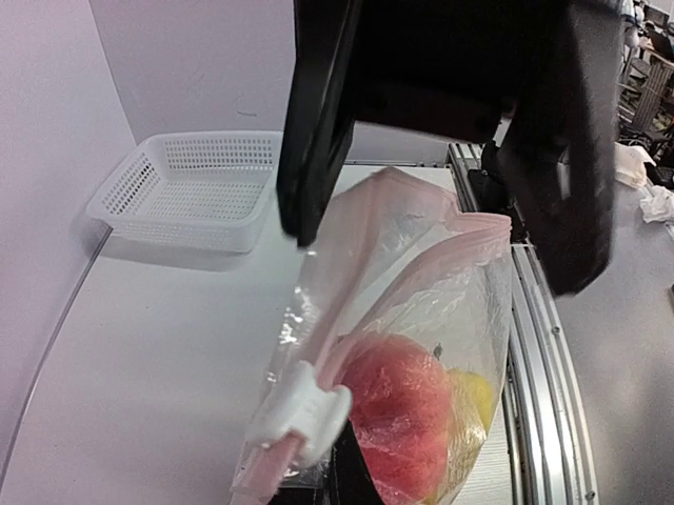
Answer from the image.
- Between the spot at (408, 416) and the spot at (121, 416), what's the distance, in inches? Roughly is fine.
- ~18 in
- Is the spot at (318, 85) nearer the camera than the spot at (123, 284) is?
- yes
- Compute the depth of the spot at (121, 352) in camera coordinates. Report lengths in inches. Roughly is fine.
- ~18 in
